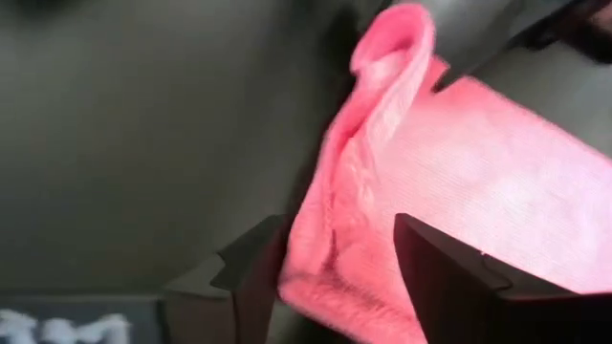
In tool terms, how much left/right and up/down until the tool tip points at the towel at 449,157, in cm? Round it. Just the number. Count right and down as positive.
[6, -1]
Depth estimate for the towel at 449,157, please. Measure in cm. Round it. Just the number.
16
